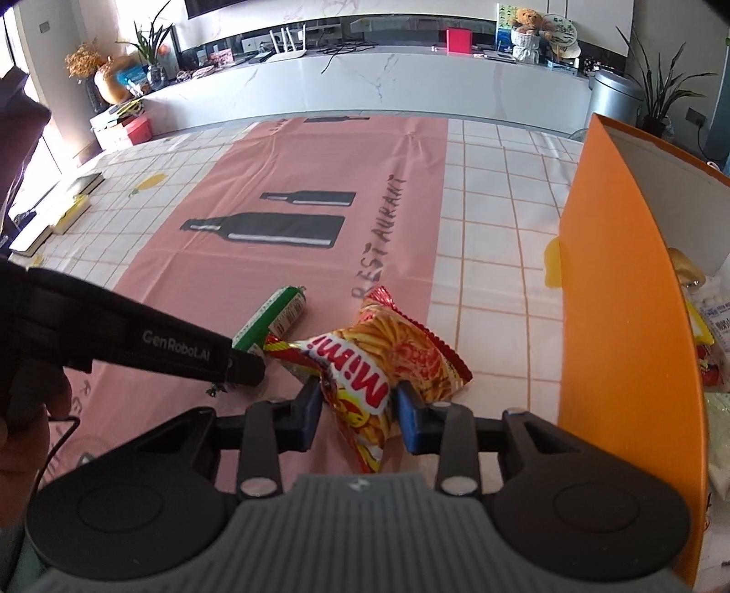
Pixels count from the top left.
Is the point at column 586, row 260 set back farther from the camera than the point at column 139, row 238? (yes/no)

no

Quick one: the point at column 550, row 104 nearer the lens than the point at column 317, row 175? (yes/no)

no

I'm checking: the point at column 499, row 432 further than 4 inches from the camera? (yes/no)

no

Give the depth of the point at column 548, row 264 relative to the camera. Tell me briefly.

Roughly 9.9 inches.

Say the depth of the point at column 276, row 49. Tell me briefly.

I'd estimate 56.7 inches.

